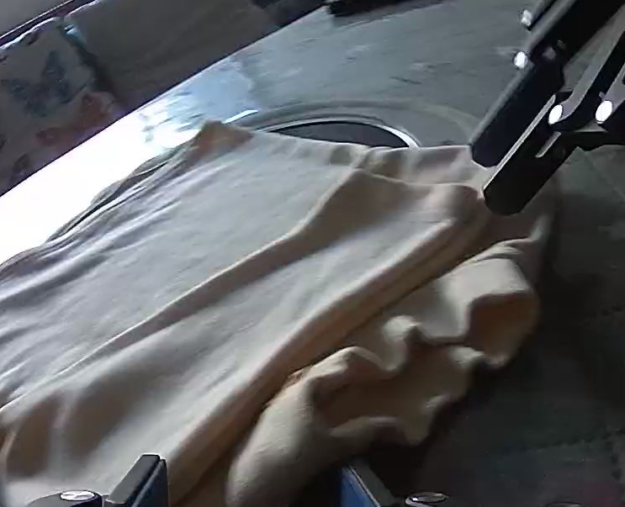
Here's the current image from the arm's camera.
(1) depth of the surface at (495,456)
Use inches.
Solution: 7.1 in
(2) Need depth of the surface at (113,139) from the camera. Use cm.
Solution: 62.4 cm
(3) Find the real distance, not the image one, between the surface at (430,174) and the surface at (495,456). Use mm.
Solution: 163 mm
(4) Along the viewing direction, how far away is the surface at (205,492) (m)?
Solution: 0.183 m
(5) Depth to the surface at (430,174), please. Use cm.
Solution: 30.8 cm
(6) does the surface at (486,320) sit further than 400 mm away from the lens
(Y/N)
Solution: N
